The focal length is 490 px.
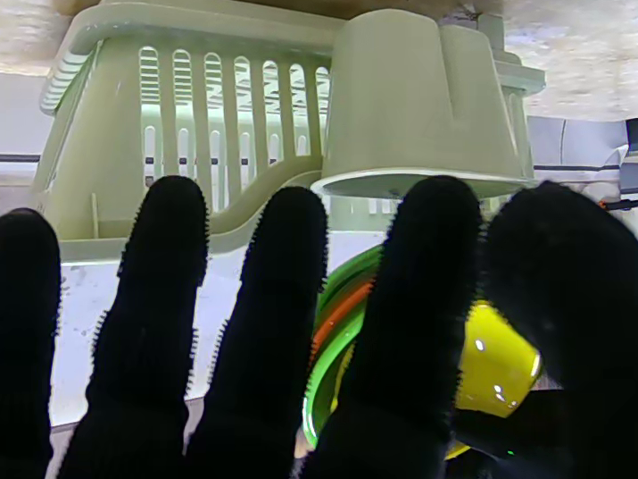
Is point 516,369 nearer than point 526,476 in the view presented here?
No

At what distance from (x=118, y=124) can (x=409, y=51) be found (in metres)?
0.172

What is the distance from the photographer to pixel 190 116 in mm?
286

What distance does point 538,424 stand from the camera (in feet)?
1.224

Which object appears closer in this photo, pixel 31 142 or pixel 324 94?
pixel 324 94

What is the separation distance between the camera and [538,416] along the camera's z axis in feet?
1.245

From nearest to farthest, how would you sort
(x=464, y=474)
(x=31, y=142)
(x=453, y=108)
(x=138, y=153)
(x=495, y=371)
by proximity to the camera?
(x=138, y=153) < (x=453, y=108) < (x=464, y=474) < (x=495, y=371) < (x=31, y=142)

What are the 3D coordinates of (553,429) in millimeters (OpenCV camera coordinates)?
(152, 127, 370)

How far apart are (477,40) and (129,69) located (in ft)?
0.701

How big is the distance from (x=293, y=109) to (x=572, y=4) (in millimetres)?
285

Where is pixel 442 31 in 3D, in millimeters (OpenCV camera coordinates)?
(71, -126, 313)

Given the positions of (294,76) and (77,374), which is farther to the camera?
(77,374)

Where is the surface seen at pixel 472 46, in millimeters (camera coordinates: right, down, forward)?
(90, -118, 320)

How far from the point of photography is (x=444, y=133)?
0.292 m

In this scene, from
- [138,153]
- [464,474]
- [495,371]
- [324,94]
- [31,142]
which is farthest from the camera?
[31,142]

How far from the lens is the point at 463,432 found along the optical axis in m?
0.379

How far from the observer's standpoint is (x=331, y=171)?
0.289m

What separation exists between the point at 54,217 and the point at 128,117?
7.2 centimetres

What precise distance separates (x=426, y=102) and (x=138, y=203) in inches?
6.76

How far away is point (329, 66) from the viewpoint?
0.339 m

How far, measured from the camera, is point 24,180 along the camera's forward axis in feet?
1.753

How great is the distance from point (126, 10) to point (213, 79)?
66mm

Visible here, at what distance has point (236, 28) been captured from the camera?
0.289 m
